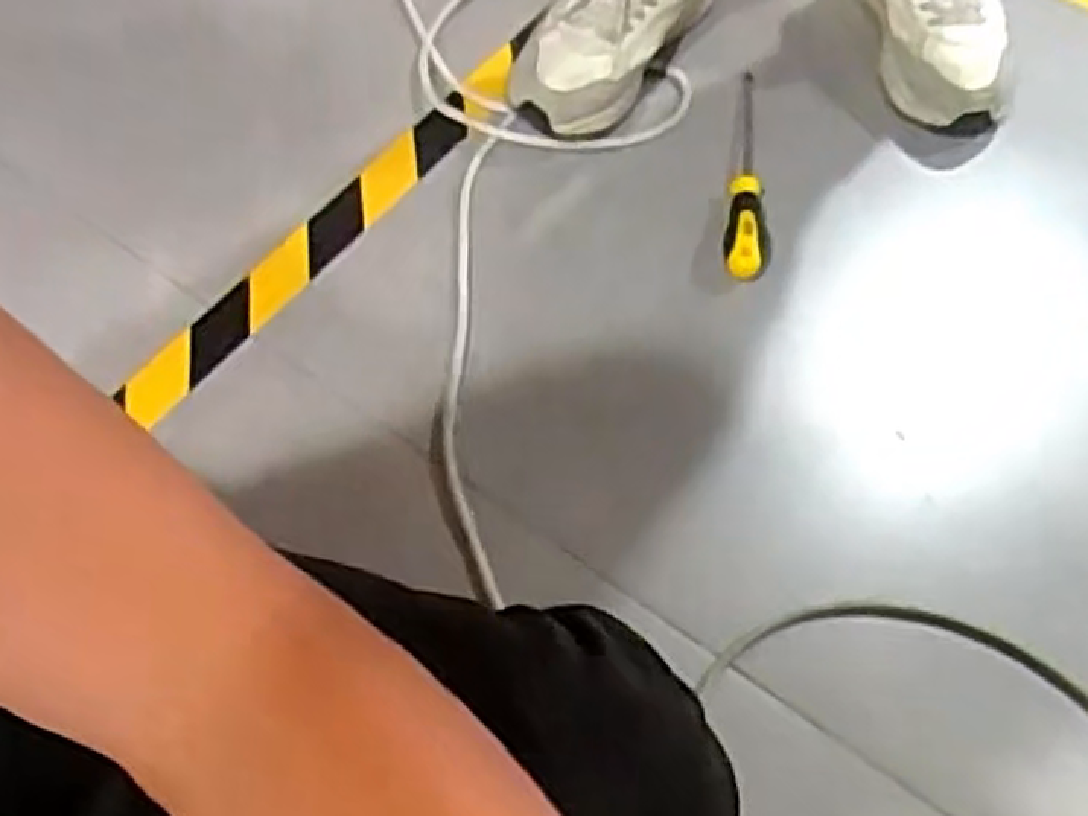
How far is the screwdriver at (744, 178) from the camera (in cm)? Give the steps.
Edge pixels: (745, 72), (745, 283)
Physical size parallel to the image plane ≈ 18.2 cm
Size in the image = 283 − 72 = 211 px
Focal length ≈ 1170 px
Distance = focal length × physical size ÷ size in the image = 1170 × 18.2 ÷ 211 = 100.9 cm
